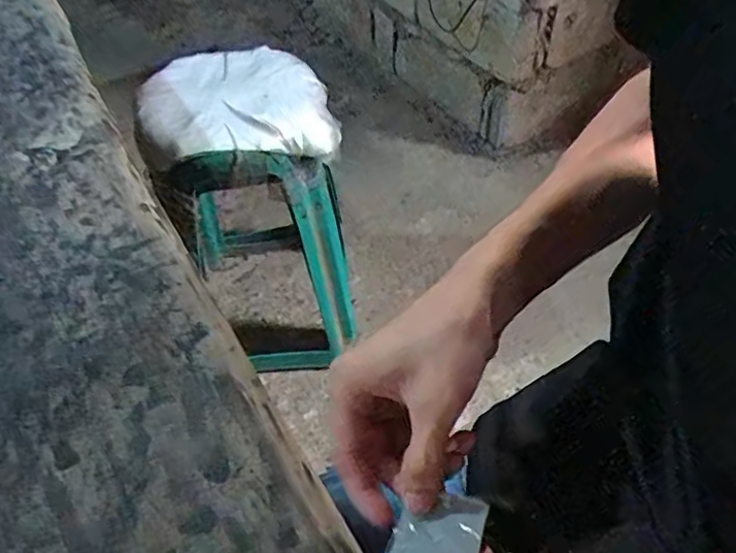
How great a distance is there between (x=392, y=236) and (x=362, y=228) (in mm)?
82

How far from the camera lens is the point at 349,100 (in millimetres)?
2062

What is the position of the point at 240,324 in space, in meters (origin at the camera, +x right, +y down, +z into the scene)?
(-0.286, 0.108, 1.379)

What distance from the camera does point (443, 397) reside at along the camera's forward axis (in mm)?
293

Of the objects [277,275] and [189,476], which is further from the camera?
[277,275]

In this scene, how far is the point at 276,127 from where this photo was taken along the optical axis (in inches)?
37.03

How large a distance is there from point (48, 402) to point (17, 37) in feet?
1.645

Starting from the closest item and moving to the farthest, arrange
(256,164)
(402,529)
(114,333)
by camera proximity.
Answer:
(402,529), (114,333), (256,164)

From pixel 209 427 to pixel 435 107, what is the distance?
162.0 centimetres

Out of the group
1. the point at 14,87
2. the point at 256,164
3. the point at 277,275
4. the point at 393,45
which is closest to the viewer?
the point at 14,87

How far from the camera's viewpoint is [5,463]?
1.233 feet

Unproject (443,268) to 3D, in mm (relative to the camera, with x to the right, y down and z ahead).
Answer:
(193, -20, 1567)

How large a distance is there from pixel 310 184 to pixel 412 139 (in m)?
0.911

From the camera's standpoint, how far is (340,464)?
1.027 ft

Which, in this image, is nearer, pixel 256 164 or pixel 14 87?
pixel 14 87

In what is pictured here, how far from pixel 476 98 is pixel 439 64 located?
224 mm

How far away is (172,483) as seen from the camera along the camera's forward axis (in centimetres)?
36.3

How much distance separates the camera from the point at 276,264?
1.494 metres

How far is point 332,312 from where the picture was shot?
1321 millimetres

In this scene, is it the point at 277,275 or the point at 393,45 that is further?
the point at 393,45

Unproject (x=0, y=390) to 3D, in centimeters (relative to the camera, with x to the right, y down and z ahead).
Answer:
(-24.4, 7.6, 40.8)

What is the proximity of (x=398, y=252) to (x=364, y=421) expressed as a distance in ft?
4.087

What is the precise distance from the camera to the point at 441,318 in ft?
1.034
